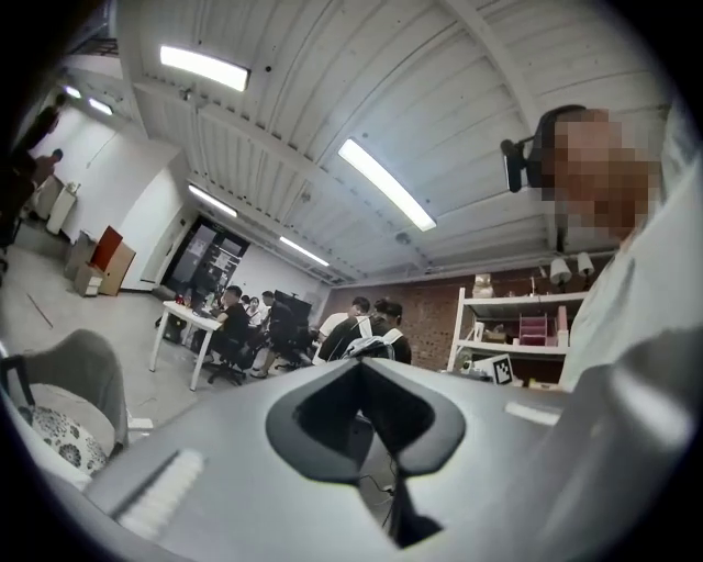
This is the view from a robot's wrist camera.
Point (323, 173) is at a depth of 185.5 cm.
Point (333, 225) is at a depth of 295.2 cm.
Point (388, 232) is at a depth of 242.3 cm.
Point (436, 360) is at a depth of 205.8 cm.
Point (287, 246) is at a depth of 407.0 cm.
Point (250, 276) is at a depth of 406.4 cm.
